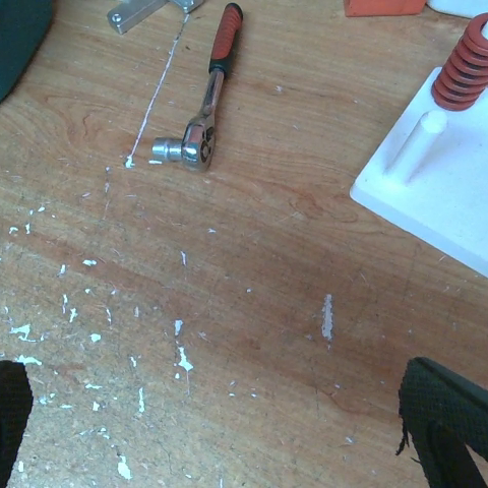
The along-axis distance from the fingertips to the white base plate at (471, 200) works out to 0.160 meters.
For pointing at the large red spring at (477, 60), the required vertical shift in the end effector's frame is up.
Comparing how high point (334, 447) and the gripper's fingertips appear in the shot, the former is lower.
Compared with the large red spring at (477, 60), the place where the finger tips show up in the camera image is lower.
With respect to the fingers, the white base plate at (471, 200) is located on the right.
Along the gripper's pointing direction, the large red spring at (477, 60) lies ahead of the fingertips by 0.183 meters.
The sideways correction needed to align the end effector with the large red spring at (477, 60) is 0.151 meters to the right.
